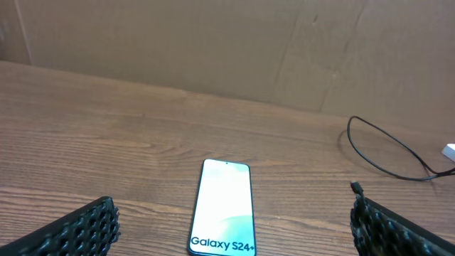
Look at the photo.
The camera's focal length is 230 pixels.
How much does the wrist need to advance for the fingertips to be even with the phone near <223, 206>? ~15.1 centimeters
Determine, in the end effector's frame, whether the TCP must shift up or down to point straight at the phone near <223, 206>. down
